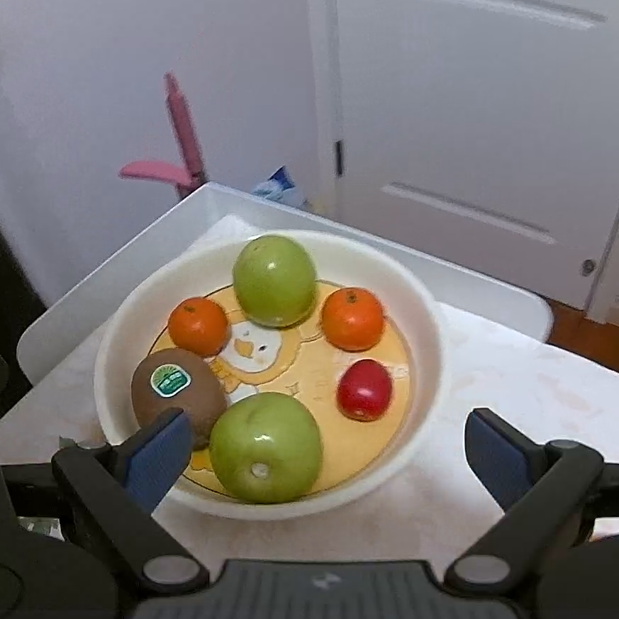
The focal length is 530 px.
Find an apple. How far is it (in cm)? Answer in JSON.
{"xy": [264, 445], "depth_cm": 22.9}
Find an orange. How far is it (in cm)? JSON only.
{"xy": [351, 311], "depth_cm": 30.9}
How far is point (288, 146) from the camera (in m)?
1.32
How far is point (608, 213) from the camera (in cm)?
111.2
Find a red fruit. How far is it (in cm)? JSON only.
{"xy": [366, 385], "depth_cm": 27.5}
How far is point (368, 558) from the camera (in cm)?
23.5
